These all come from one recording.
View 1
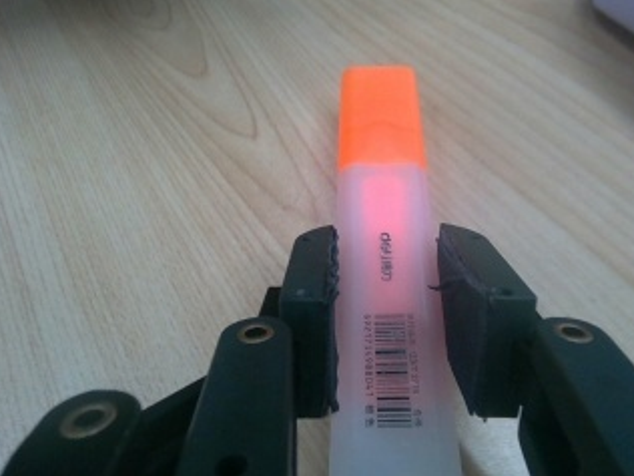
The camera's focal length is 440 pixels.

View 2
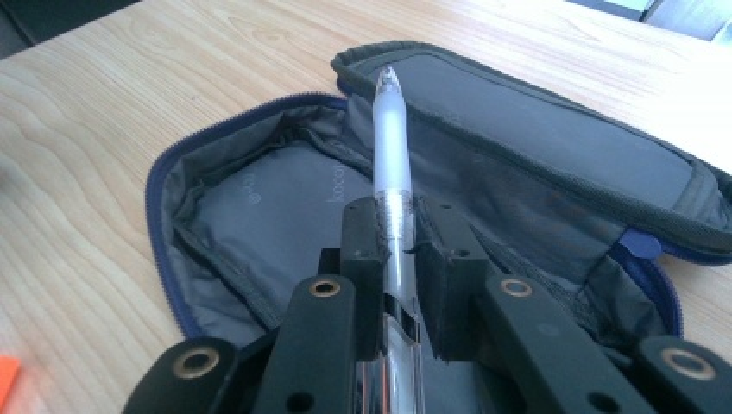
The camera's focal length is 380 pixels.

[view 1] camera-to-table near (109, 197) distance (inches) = 5.6
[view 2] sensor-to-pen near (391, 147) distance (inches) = 4.2
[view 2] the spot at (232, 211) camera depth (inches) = 7.7
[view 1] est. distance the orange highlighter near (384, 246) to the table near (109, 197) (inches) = 3.7
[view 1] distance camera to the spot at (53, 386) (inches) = 4.4
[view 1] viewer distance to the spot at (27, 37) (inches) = 7.5
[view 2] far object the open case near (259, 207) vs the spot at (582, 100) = spot at (582, 100)
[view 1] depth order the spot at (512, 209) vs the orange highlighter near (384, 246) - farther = spot at (512, 209)
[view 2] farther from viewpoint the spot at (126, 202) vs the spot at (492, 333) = spot at (126, 202)
